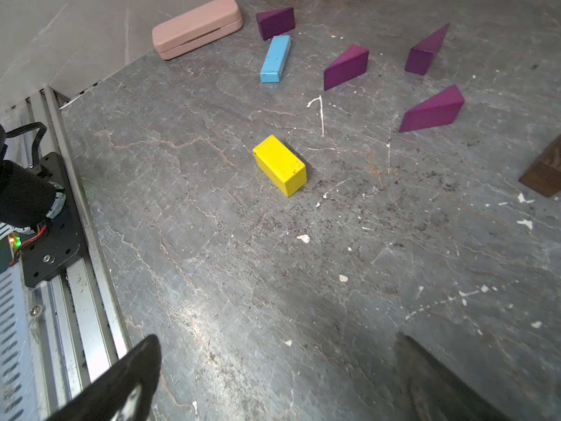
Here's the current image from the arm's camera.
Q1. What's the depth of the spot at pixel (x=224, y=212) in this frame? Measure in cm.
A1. 27.1

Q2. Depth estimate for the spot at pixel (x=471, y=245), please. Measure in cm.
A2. 20.9

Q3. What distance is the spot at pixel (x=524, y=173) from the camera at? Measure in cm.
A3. 22.8

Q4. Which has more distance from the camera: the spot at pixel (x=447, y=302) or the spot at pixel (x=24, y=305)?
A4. spot at pixel (x=24, y=305)

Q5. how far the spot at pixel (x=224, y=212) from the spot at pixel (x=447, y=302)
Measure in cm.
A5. 22.8

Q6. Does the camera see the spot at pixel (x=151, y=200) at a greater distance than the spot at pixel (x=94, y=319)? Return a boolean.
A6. True

